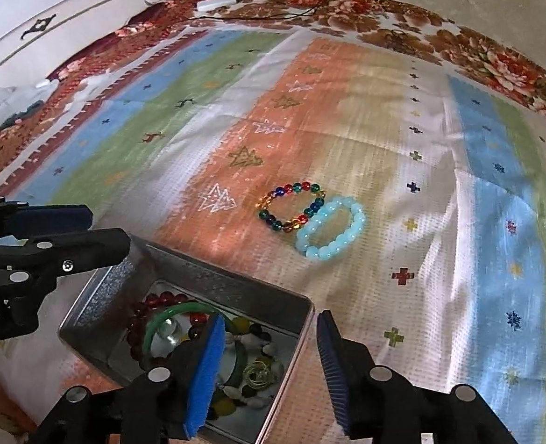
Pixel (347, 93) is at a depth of 41.6 cm.
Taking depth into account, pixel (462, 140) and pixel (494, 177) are 7.9 cm apart.
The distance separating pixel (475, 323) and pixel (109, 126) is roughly 53.7 cm.
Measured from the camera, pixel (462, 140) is 35.0 cm away.
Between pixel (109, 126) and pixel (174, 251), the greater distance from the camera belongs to pixel (109, 126).
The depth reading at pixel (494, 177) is 30.2 cm.
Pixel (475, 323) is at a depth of 19.8 cm.
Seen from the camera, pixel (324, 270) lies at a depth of 23.6 cm.
